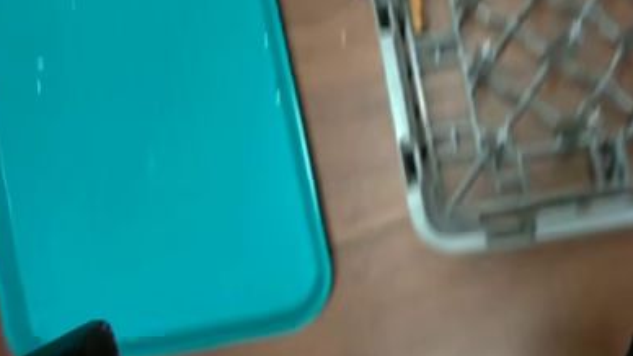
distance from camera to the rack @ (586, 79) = 36.5 centimetres
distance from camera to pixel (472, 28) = 38.6 centimetres
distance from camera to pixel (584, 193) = 36.2 centimetres
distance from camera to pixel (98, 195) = 48.0 centimetres
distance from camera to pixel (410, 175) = 31.4 centimetres
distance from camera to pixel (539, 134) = 37.6 centimetres
